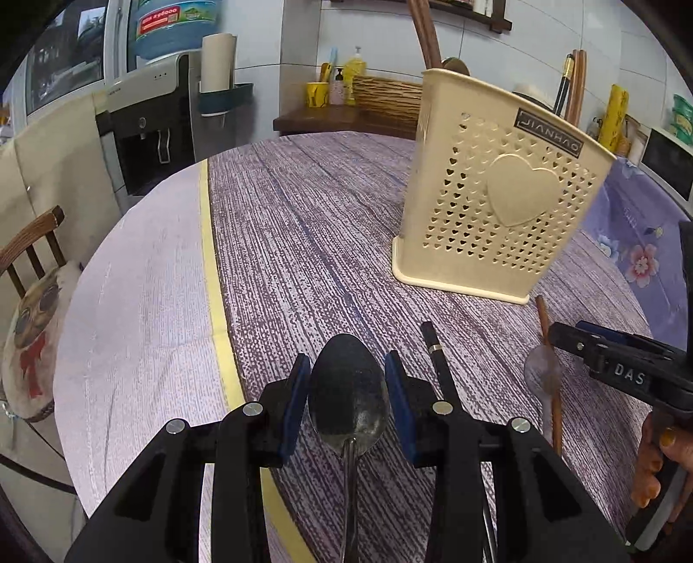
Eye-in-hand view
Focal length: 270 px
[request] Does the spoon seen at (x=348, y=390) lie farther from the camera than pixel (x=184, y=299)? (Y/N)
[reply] N
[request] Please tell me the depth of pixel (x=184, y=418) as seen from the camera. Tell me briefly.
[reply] Its depth is about 11.5 cm.
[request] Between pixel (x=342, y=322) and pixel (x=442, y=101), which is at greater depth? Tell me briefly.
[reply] That would be pixel (x=342, y=322).
